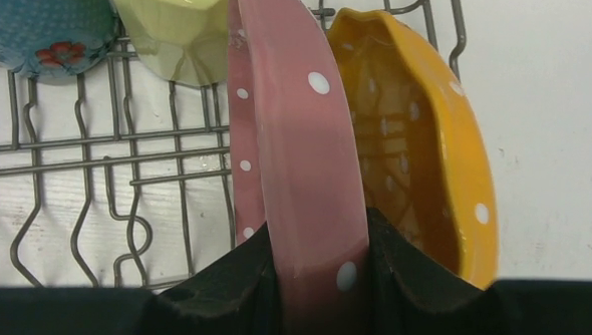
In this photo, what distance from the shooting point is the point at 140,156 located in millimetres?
302

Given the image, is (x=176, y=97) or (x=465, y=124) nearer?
(x=465, y=124)

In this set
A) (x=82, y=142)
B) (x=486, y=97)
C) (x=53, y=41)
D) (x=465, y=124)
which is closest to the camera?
(x=465, y=124)

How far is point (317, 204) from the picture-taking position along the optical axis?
3.81 inches

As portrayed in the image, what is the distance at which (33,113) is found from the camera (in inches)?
11.67

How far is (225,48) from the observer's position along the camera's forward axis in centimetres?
24.8

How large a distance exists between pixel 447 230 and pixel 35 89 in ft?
0.916

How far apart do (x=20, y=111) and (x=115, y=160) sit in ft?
0.218

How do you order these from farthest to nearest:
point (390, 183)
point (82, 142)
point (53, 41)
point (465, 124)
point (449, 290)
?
point (82, 142), point (53, 41), point (390, 183), point (465, 124), point (449, 290)

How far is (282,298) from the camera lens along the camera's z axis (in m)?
0.092

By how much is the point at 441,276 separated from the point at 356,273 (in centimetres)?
2.1

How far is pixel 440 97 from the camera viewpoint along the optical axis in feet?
0.464

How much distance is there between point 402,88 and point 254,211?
0.108 metres

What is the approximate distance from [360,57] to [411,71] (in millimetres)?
87

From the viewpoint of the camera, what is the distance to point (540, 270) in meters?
0.350

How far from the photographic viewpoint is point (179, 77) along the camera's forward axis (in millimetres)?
294

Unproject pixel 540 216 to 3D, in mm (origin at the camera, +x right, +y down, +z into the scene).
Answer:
(209, 42, 355)

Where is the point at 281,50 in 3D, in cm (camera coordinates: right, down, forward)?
(-0.3, -2.8, 10.6)

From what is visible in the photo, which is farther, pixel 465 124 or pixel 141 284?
pixel 141 284

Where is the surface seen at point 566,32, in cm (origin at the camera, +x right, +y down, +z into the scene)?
(25.2, -12.6, 37.8)

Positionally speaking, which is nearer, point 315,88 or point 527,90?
point 315,88

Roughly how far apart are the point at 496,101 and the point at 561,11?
4.68 inches

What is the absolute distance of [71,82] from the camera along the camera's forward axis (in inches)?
11.92
